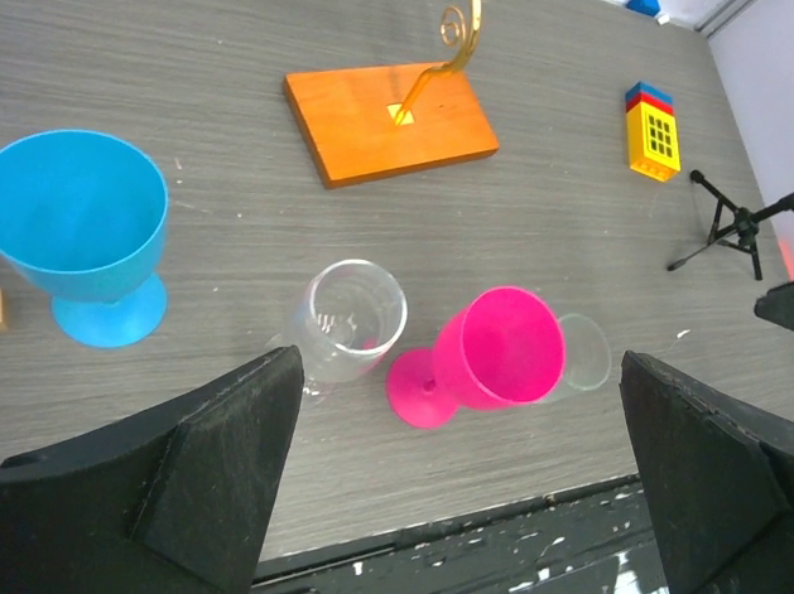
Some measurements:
A bar sliding in from the right side of the image would reach which one last, the pink cup or the blue goblet?
A. the pink cup B. the blue goblet

B

Along the image's horizontal, which way should someone push the blue goblet to move it toward the pink cup, left or right?
A. right B. left

A

If the picture loses rows of pixels from its bottom, does the pink cup outlast the blue goblet?
A. yes B. no

B

